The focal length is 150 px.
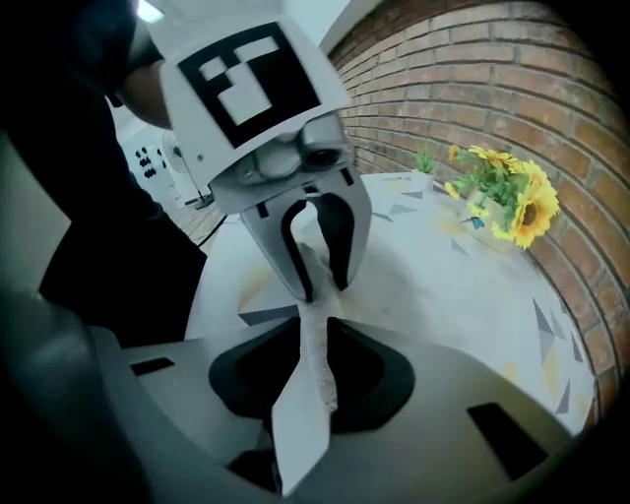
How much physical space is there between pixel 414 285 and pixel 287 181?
0.583 feet

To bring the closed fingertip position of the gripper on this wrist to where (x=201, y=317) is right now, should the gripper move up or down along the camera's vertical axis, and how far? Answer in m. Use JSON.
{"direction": "down", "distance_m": 0.032}

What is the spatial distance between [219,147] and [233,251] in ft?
0.63

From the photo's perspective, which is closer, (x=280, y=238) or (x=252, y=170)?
(x=252, y=170)

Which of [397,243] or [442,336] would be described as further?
[397,243]

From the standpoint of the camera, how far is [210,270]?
0.20 m

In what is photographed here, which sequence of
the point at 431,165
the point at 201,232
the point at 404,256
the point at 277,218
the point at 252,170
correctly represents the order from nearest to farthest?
the point at 252,170
the point at 277,218
the point at 404,256
the point at 431,165
the point at 201,232

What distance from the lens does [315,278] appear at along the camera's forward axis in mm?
158

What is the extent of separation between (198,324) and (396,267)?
0.26 metres

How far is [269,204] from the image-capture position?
0.11m

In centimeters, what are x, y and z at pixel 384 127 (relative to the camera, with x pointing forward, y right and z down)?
(50.6, 29.4, -52.4)

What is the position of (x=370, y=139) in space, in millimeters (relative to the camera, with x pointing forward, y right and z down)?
(630, 274, -552)

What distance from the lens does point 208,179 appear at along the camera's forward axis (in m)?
0.07

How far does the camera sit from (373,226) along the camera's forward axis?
242mm

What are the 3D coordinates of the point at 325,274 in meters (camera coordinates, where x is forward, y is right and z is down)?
(0.161, 0.010, 0.028)

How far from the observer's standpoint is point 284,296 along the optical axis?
0.540 feet

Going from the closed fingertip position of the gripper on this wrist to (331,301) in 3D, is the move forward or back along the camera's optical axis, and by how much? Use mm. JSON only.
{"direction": "forward", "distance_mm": 34}

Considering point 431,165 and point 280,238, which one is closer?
point 280,238

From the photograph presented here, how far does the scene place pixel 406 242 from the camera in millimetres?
209

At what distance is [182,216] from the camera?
7.149 feet

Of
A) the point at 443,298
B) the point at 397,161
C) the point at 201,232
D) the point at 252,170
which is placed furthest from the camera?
the point at 201,232

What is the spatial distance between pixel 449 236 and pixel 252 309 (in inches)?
12.74

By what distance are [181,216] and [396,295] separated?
3366 millimetres

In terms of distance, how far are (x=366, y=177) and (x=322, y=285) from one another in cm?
39.1

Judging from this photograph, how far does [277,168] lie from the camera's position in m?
0.10

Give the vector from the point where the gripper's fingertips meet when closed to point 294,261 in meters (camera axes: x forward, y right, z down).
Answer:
(0.022, -0.012, -0.042)

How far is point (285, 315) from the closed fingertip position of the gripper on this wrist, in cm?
5.2
